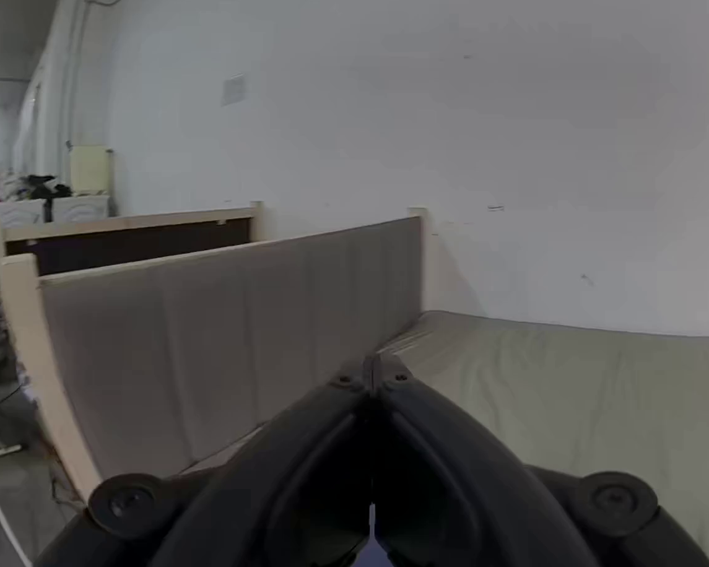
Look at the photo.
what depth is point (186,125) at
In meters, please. The camera is 2.014 meters from point (186,125).
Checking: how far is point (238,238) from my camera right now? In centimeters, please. I'd estimate 162.3 centimeters.
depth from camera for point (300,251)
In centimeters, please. 71.2 centimeters from the camera.
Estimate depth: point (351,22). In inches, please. 48.0 inches, roughly.
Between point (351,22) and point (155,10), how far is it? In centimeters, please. About 234.6 centimeters apart.
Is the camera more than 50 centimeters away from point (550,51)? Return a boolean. True
